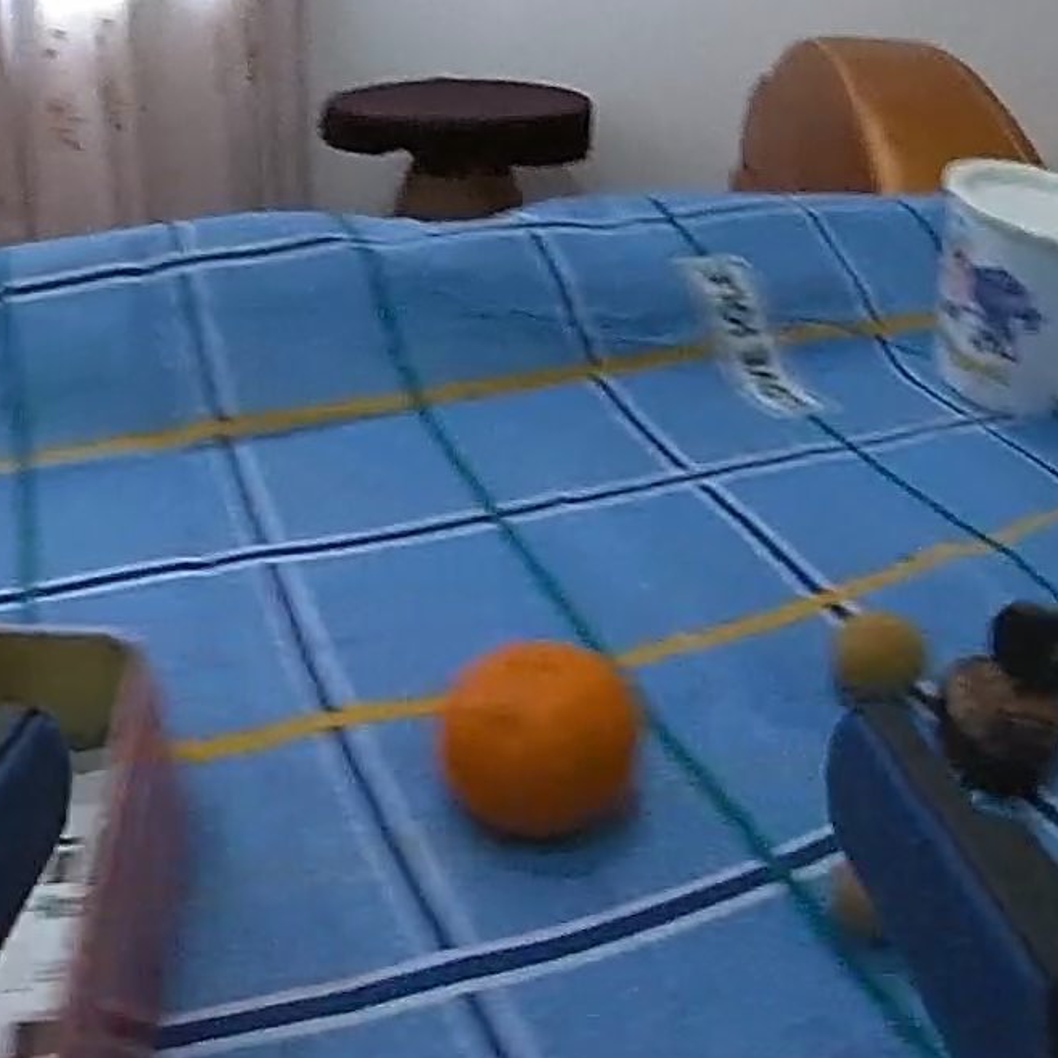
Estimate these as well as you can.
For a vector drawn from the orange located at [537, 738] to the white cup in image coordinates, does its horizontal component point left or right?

right

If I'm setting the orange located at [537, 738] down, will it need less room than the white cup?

yes

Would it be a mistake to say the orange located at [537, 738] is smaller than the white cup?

no

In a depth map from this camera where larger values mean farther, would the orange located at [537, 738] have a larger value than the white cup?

no

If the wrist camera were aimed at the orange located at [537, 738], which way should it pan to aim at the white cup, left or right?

right

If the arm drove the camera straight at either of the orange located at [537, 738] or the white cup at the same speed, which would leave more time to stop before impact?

the white cup

